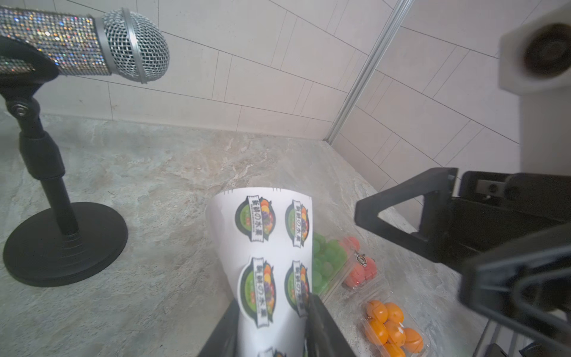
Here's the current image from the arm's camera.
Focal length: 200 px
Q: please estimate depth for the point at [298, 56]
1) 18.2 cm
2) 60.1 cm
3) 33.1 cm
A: 2)
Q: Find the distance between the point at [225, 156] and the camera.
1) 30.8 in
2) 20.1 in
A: 2)
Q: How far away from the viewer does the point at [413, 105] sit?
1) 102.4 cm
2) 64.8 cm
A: 2)
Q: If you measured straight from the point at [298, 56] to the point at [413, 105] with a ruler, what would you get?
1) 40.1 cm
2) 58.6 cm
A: 1)
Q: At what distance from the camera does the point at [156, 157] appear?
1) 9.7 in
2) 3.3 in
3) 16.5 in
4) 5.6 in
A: 3)
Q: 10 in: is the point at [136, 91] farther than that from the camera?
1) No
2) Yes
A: 2)
